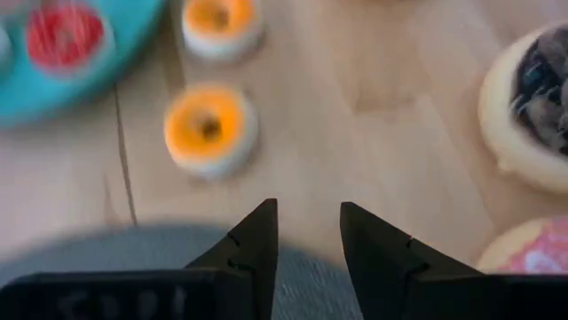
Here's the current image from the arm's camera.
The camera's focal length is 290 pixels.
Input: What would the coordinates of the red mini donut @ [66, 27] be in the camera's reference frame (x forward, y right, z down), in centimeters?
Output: (18.7, -14.5, -8.9)
